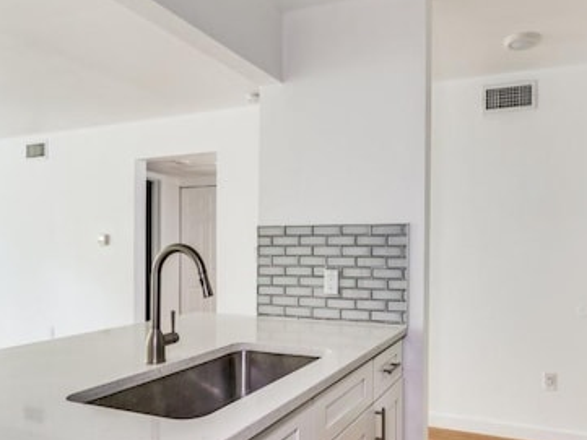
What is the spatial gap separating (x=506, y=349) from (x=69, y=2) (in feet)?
10.2

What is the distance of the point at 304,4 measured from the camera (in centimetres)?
238

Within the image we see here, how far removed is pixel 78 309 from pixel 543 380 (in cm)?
411

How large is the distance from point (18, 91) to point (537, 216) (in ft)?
12.4

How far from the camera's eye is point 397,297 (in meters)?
2.04

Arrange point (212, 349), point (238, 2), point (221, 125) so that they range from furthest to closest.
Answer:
point (221, 125) > point (238, 2) > point (212, 349)

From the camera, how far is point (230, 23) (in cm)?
211

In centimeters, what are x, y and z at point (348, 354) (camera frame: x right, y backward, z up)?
(19, -148, -45)

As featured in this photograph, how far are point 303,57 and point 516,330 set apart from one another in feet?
7.05

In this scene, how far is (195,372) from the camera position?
1587 mm

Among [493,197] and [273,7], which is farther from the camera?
[493,197]

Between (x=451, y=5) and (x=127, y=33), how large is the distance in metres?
1.71

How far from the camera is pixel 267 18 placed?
2.36m

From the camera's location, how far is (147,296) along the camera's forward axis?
458cm

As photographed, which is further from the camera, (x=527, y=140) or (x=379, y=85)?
(x=527, y=140)

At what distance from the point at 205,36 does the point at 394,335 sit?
4.75 ft

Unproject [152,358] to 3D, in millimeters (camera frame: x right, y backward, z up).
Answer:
(-415, -1456, -425)

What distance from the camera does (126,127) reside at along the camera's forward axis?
456cm

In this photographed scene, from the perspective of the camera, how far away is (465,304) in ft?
9.83

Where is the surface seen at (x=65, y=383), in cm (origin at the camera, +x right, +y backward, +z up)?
(-56, -125, -42)

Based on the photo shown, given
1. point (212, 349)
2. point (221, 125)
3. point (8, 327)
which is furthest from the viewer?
point (8, 327)

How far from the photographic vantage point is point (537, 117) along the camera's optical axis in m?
2.83

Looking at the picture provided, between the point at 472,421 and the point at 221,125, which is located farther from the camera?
the point at 221,125
